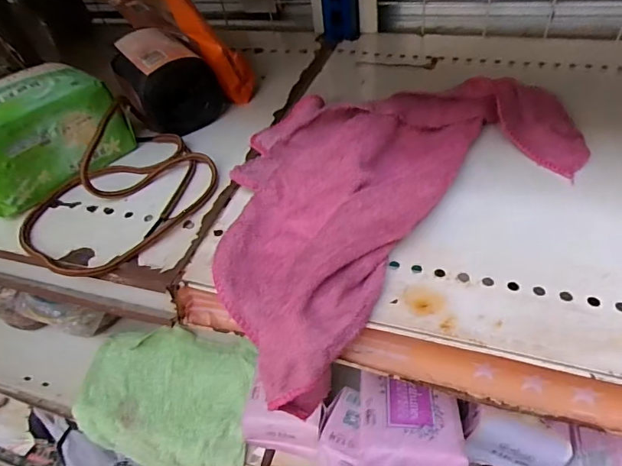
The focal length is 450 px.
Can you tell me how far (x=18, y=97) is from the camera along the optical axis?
32.1cm

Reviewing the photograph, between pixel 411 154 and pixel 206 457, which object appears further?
pixel 206 457

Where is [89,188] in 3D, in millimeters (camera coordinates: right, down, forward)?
(-153, -31, 318)

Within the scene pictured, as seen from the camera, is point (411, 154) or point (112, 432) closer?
point (411, 154)

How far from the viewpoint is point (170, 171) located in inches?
13.50

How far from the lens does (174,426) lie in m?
0.503

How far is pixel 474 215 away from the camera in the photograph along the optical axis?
0.271 meters

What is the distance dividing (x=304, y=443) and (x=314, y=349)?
255 mm

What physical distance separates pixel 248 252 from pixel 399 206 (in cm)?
9.1

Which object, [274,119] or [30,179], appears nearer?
[30,179]

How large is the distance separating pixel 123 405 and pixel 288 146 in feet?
1.290

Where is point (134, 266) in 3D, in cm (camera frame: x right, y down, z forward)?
(-10.8, 2.0, 28.0)

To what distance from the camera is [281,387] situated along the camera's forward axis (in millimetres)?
241

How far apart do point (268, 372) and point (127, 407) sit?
36.4 centimetres

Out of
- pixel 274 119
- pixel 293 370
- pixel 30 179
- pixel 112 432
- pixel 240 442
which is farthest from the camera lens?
pixel 112 432

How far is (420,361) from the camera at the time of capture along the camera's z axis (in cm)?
23.1

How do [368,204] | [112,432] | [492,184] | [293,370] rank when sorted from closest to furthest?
[293,370], [368,204], [492,184], [112,432]

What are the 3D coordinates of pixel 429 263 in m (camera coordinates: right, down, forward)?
(0.066, 0.017, 0.251)

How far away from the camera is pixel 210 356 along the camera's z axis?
57.8 cm

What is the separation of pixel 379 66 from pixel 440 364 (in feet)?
0.977

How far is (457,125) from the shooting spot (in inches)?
12.91

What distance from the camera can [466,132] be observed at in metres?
0.322

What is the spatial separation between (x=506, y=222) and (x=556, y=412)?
0.105 metres
